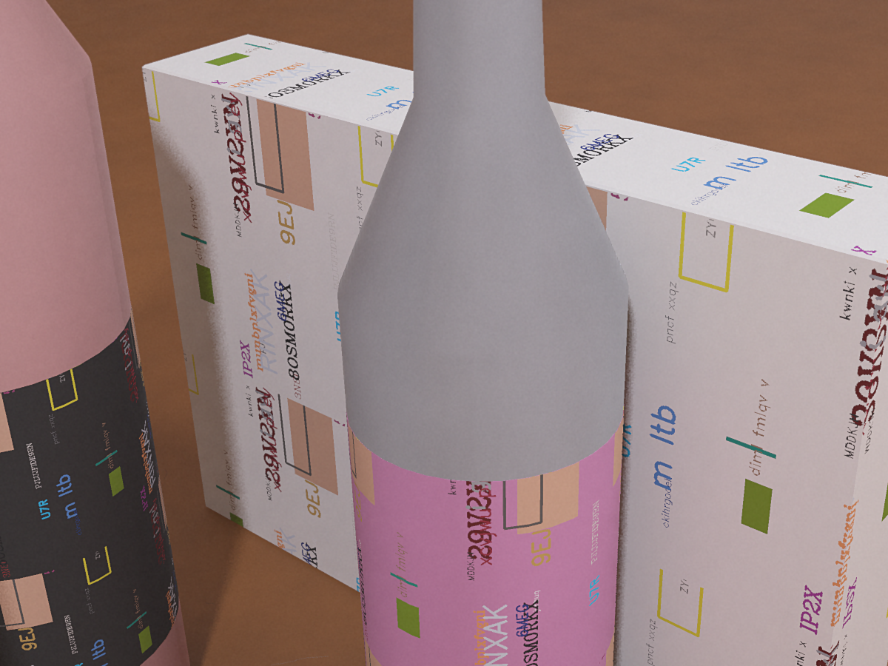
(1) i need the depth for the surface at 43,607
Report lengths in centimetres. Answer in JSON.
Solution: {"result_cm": 38.9}
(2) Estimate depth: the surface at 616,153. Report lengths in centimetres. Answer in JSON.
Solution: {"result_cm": 37.5}
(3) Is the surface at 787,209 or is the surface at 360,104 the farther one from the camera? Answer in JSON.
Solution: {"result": "surface at 360,104"}
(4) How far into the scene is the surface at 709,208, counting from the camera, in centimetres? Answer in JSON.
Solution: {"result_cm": 33.7}
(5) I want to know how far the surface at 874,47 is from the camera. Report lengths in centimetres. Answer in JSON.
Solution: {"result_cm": 116.5}
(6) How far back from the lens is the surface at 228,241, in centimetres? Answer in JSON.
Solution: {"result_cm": 47.9}
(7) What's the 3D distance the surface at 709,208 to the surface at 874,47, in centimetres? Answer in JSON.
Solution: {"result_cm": 91.7}
